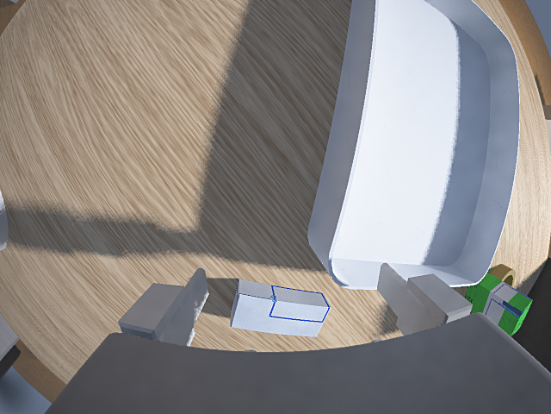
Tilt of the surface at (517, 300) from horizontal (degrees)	90°
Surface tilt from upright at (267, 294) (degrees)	1°
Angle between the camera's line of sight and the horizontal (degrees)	75°
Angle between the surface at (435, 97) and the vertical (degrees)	90°
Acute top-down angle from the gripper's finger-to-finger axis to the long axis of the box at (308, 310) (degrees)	17°
